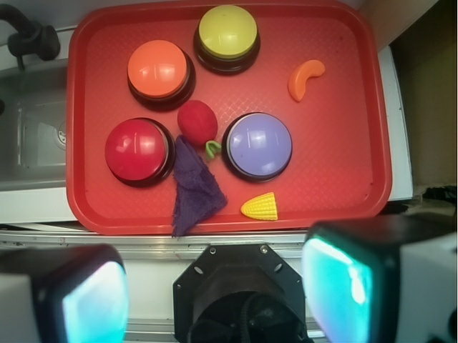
Is the orange button too wide for fingers limited to a 30mm opening? (yes/no) Yes
Against the small glossy orange curved toy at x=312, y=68, is the orange button positioned right or left in this shot? Left
Starting at the tray at x=336, y=178 in the picture, would you move down or up to reach the small glossy orange curved toy? Up
Moving the orange button horizontally to reach the tray at x=336, y=178: right or left? Right
Toward the tray at x=336, y=178 in the image: is the orange button moved up or down? Down
